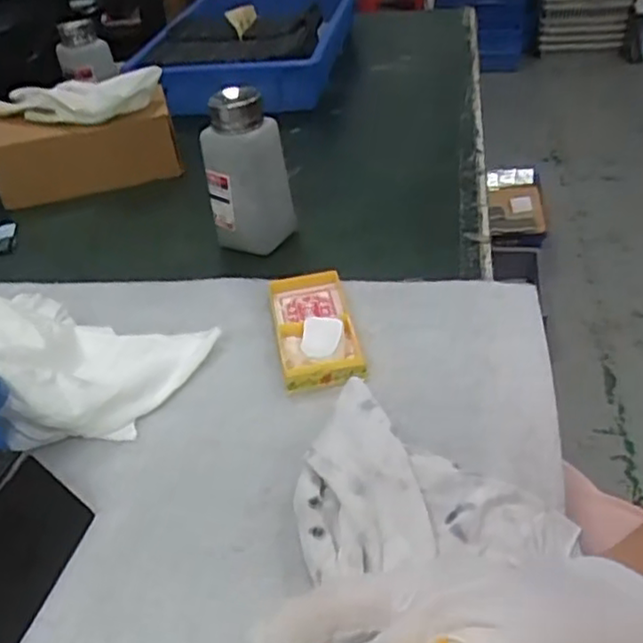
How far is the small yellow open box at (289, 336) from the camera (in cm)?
48.8
